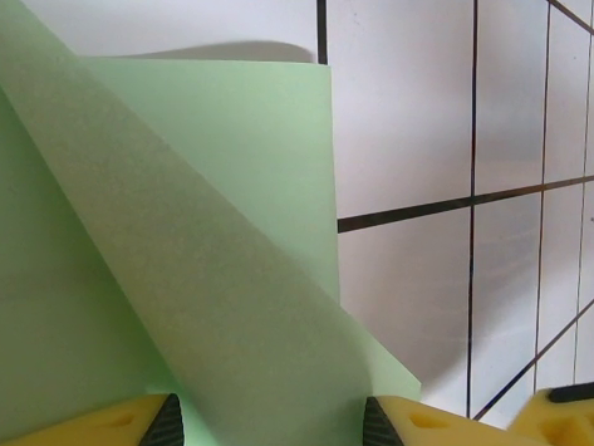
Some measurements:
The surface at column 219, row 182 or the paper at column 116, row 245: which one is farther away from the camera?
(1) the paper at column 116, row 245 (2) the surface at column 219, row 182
2
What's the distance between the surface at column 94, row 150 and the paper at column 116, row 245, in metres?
0.015 m.
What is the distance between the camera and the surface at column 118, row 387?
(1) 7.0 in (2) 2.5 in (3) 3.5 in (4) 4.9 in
3
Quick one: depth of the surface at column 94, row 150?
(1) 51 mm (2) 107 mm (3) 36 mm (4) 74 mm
4
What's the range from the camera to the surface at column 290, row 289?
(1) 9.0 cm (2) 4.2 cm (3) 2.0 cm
1
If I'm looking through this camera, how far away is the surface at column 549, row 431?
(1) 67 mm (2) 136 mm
2
